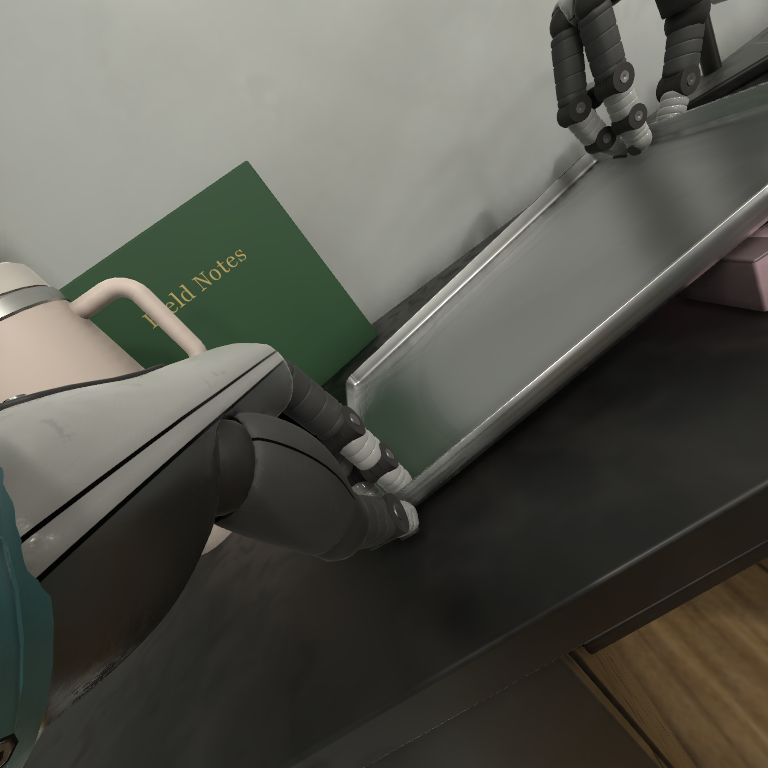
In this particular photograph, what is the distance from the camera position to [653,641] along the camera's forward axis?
0.660 meters

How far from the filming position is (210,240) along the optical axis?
1.204 feet

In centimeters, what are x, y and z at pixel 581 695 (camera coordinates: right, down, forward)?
(8.3, 13.1, 15.1)

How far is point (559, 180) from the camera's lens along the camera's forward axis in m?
0.309

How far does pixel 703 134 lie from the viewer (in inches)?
8.50

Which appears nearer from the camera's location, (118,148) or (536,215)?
(536,215)

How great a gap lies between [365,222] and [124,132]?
1.010 feet

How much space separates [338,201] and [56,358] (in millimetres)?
385

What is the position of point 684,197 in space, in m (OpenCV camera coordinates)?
(0.157, -0.097, 0.187)

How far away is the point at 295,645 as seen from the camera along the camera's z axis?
0.160 m

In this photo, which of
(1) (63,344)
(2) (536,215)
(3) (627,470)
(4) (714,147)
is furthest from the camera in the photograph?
(2) (536,215)

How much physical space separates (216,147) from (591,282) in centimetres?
48.1

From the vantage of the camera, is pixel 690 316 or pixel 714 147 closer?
pixel 690 316

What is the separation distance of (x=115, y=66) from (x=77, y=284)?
287 millimetres

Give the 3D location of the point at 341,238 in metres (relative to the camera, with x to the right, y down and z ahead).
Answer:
(-0.061, -0.207, 0.510)

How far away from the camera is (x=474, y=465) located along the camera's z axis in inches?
7.01

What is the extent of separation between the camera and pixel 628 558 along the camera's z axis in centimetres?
10.9

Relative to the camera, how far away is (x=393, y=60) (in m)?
0.443

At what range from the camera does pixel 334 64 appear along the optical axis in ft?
1.434

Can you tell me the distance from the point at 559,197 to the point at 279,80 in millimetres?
370

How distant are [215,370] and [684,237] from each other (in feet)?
0.682

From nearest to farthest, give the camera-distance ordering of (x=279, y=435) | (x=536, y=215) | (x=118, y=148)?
1. (x=279, y=435)
2. (x=536, y=215)
3. (x=118, y=148)

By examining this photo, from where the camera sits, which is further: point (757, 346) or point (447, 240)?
point (447, 240)
